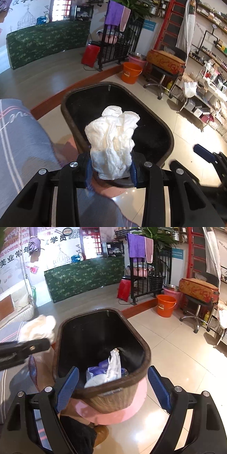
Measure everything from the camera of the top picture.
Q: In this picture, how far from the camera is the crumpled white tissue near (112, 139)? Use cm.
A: Approximately 8.9 cm
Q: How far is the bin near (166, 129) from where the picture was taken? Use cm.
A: Approximately 24.3 cm
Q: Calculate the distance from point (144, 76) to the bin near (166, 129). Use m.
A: Approximately 1.722 m
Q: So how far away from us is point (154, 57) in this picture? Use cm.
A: Approximately 116.0 cm
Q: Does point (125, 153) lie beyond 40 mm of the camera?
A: Yes
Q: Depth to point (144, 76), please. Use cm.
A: Approximately 176.0 cm
